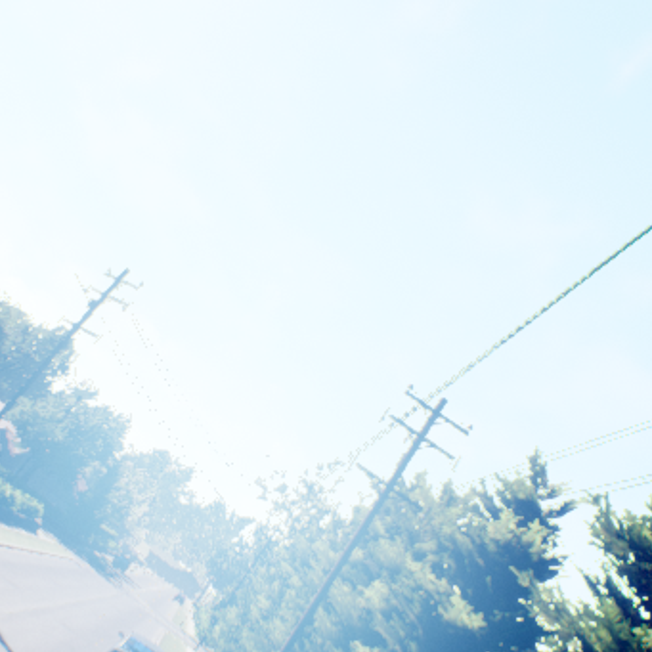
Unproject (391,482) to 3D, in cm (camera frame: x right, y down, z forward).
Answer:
(163, 431, 1651)

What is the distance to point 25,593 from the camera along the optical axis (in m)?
20.4

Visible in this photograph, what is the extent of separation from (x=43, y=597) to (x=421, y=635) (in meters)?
16.6

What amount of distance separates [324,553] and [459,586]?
10663 mm

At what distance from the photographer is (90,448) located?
201 ft

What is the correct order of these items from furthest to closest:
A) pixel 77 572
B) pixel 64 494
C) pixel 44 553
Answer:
1. pixel 64 494
2. pixel 77 572
3. pixel 44 553

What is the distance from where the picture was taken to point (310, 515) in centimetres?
6305

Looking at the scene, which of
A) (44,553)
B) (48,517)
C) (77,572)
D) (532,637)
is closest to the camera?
(532,637)

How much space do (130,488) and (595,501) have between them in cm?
6994

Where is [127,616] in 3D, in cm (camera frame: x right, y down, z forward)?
(-1230, 1812, 3454)

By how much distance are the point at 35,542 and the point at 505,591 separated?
32.6 m

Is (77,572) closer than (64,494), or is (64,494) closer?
(77,572)

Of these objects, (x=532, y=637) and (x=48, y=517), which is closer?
(x=532, y=637)

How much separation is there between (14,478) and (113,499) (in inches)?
470

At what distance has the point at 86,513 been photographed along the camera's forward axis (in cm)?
6013

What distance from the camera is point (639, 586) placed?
857cm

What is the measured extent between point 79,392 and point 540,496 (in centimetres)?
5823

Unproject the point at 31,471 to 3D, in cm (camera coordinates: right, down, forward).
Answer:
(-3191, 1587, 6051)

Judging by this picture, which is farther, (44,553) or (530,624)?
(44,553)

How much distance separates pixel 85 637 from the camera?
2070 centimetres

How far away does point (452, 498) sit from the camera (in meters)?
19.4

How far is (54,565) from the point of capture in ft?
108

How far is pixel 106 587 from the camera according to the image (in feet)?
134
